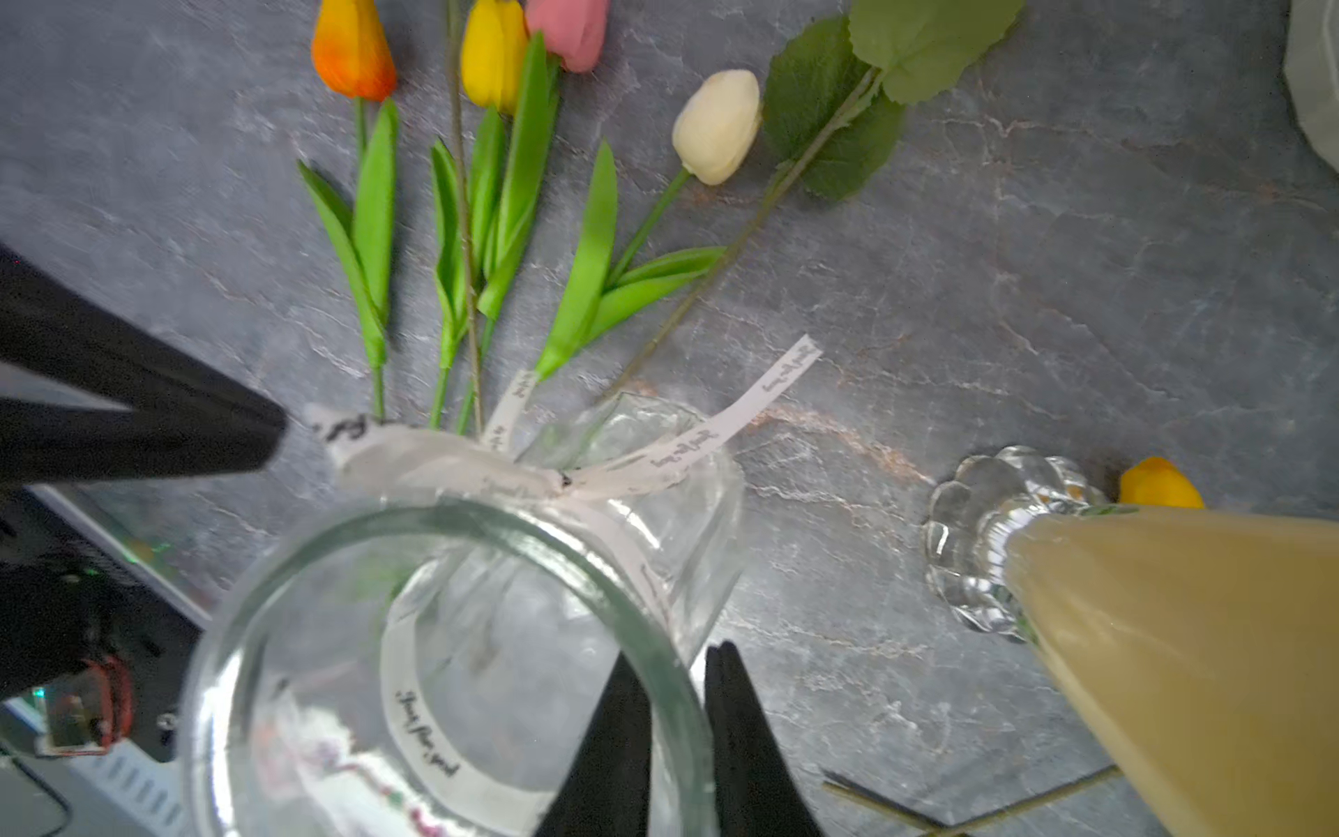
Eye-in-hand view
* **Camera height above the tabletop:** 25.1 cm.
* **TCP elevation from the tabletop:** 15.9 cm.
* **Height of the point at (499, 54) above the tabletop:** 3.3 cm.
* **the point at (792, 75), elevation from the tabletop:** 3.0 cm.
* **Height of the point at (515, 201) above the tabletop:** 1.8 cm.
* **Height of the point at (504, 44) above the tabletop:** 3.4 cm.
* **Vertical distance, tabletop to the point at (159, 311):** 0.0 cm.
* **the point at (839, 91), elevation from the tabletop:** 2.3 cm.
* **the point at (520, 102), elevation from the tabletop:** 3.0 cm.
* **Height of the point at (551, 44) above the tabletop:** 2.7 cm.
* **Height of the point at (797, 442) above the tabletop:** 0.0 cm.
